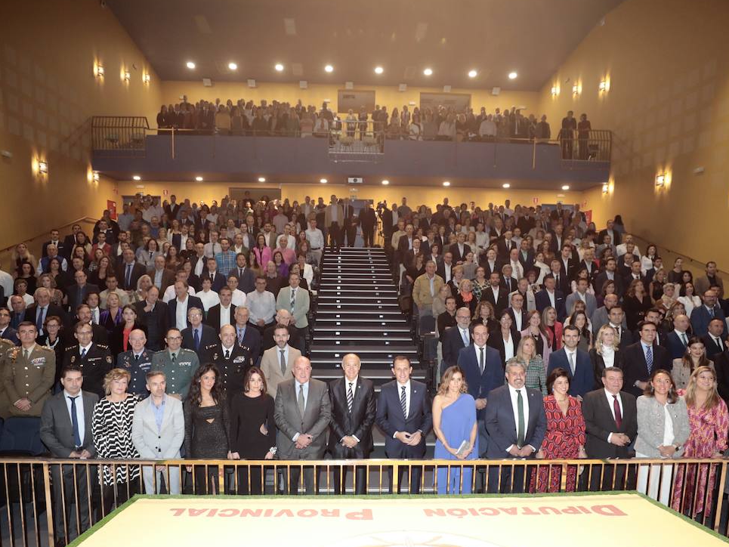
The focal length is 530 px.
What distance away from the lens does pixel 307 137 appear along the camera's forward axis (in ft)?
56.6

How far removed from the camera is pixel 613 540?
266 centimetres

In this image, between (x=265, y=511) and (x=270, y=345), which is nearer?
(x=265, y=511)

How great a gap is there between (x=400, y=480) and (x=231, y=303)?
12.4 feet

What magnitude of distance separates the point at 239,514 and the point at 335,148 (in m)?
15.3

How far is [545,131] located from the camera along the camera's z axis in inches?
697

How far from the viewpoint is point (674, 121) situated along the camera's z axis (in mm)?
13080

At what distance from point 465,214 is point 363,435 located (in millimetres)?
10301

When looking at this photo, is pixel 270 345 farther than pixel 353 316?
No

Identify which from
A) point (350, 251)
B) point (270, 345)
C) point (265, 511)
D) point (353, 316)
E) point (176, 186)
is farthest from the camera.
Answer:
point (176, 186)

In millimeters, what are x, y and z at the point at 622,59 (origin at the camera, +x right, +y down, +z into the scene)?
(7770, -6437, 15680)

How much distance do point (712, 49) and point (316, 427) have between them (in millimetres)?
12485

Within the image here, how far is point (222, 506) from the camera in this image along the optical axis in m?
3.00

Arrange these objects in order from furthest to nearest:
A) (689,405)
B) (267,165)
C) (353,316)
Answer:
1. (267,165)
2. (353,316)
3. (689,405)

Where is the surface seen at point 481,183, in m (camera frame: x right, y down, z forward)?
(4.38, -3.37, 19.64)

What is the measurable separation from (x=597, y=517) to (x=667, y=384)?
6.37 ft

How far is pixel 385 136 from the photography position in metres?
17.4

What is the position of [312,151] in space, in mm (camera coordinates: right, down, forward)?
(-1662, -3934, 17192)

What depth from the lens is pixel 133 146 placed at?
17.3m

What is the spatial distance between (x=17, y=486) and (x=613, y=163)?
16913 millimetres

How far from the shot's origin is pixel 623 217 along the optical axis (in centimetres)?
1579

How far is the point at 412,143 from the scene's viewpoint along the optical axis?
17181 millimetres

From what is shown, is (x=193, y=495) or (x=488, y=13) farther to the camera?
(x=488, y=13)
